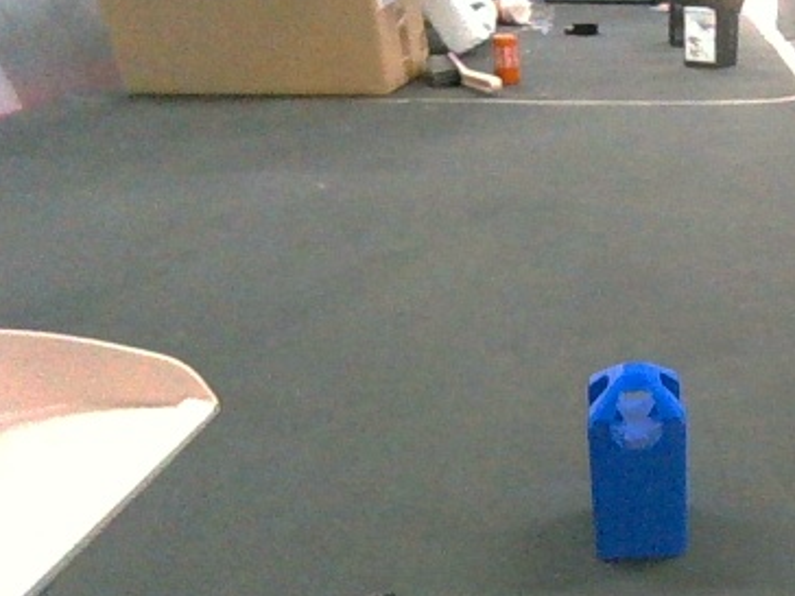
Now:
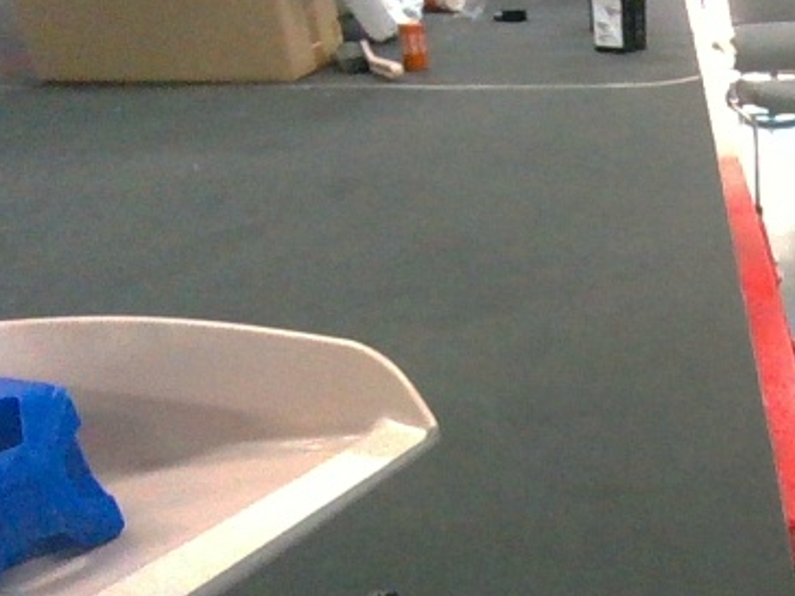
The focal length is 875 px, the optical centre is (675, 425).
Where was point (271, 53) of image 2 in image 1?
[366, 66]
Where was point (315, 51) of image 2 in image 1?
[406, 64]
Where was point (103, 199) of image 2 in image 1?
[238, 220]
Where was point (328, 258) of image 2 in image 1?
[505, 288]
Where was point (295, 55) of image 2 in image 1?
[389, 68]
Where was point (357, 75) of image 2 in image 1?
[449, 88]
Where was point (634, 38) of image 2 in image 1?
[726, 53]
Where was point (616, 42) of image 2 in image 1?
[709, 57]
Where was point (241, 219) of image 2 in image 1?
[393, 243]
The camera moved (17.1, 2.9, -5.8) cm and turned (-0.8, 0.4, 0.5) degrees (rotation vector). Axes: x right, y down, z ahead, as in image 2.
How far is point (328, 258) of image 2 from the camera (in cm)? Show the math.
Match in image 1: (505, 288)
Lens distortion: small
Corrected for the turn = (505, 288) rotated by (0.8, -0.4, -0.5) degrees = (497, 277)
Parallax in x = 497 − 328 = 169 px
Pixels from centre = 497 − 675 = -178 px
Depth = (focal length × move right − pixels from centre × move ahead) ÷ parallax = (875 × 17.1 − (-178) × (-5.8)) ÷ 169 = (14962.5 − 1032.4) ÷ 169 = 13930.1 ÷ 169 = 82.4 cm
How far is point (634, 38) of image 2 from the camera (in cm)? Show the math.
Match in image 1: (726, 53)
Lens distortion: small
Corrected for the turn = (726, 53) rotated by (0.8, -0.4, -0.5) degrees = (717, 38)
Parallax in x = 717 − 634 = 83 px
Pixels from centre = 717 − 675 = 42 px
Depth = (focal length × move right − pixels from centre × move ahead) ÷ parallax = (875 × 17.1 − 42 × (-5.8)) ÷ 83 = (14962.5 − (-243.6)) ÷ 83 = 15206.1 ÷ 83 = 183.2 cm
